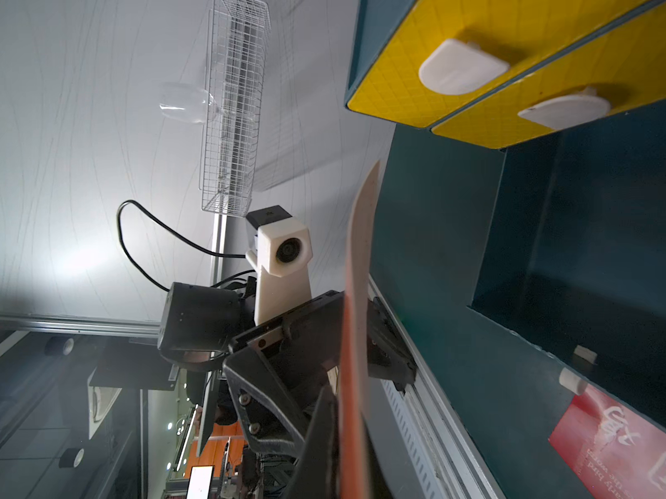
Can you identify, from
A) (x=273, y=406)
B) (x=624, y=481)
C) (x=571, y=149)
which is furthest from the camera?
(x=571, y=149)

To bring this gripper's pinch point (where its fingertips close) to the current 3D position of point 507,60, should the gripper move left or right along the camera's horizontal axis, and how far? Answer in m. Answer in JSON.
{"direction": "right", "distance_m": 0.086}

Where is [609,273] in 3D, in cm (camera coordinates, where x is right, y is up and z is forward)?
(22.2, -1.8, 22.8)

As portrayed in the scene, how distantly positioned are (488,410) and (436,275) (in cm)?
18.0

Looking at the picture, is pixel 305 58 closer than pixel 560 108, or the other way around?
pixel 560 108

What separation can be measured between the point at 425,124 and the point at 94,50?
743 millimetres

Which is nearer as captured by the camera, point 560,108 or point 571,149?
point 560,108

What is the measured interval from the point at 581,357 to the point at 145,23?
0.863 m

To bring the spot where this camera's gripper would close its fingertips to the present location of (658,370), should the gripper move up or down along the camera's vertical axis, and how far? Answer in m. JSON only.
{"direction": "down", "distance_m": 0.028}

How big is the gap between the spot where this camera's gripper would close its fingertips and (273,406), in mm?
68

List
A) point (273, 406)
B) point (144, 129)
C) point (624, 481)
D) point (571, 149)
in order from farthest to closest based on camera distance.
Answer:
1. point (144, 129)
2. point (571, 149)
3. point (624, 481)
4. point (273, 406)

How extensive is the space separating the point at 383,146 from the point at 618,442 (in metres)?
0.668

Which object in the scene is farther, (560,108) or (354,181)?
(354,181)

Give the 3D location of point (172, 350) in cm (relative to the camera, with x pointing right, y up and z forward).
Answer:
(-14.1, -8.3, 24.5)

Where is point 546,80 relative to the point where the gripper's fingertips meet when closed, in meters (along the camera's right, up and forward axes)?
(0.113, 0.132, 0.051)

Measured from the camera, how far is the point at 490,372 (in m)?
0.322

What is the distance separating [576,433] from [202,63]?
32.19 inches

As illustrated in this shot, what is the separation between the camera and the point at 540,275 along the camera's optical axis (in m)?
0.280

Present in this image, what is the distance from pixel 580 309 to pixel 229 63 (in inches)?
28.68

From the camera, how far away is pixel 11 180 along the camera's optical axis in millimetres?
629

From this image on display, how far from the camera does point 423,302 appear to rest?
46.4cm

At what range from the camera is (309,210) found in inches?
30.56

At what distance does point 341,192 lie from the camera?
0.775 metres

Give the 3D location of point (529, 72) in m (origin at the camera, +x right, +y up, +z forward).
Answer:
(0.100, 0.084, 0.143)

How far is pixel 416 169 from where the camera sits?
21.61 inches

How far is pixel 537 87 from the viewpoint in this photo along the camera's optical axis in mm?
154

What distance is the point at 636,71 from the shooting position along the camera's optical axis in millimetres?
130
